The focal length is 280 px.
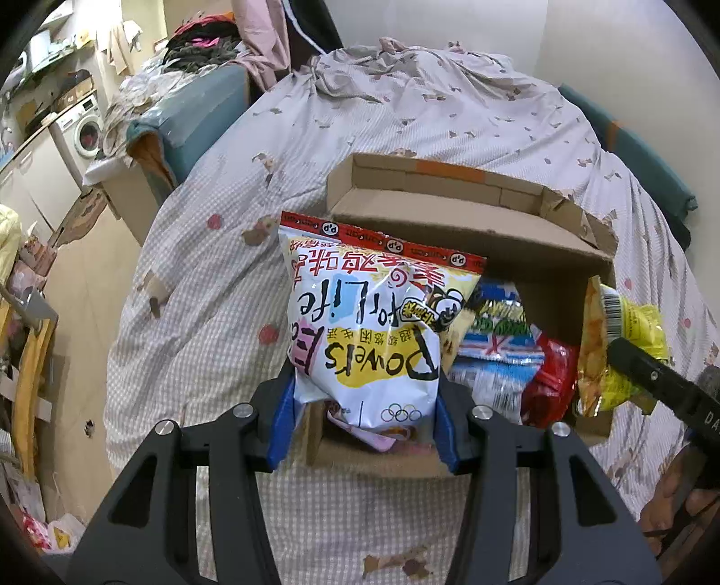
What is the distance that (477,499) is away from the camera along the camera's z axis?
0.04 m

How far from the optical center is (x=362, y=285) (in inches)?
3.82

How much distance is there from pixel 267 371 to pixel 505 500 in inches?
10.56

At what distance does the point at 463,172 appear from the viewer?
0.34 metres

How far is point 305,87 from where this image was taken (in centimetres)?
67.2

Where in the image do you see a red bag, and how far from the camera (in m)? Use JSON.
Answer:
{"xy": [546, 383], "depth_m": 0.214}

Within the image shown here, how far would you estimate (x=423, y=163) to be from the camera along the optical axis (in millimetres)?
336

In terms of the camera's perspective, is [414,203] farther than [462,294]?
Yes

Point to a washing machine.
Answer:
(83, 131)

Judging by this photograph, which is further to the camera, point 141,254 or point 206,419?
point 141,254

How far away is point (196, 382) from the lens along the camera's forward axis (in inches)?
9.94

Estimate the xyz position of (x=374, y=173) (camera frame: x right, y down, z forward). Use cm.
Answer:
(1.6, -15.3, 34.6)

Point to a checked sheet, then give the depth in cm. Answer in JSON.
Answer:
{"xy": [405, 117], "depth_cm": 64.7}

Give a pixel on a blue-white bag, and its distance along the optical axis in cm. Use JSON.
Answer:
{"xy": [490, 355], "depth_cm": 21.2}

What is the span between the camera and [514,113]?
77.7cm

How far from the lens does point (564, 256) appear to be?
0.21 meters

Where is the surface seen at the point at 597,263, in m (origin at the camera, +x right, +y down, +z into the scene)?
(0.239, -0.025, 0.205)

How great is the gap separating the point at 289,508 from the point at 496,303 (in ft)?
0.87

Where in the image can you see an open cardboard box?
(476, 221)

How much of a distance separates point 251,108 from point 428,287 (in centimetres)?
66.8

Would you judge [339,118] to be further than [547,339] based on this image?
Yes

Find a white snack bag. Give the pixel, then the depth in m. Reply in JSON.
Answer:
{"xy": [373, 324], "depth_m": 0.092}

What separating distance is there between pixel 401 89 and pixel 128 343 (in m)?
0.96
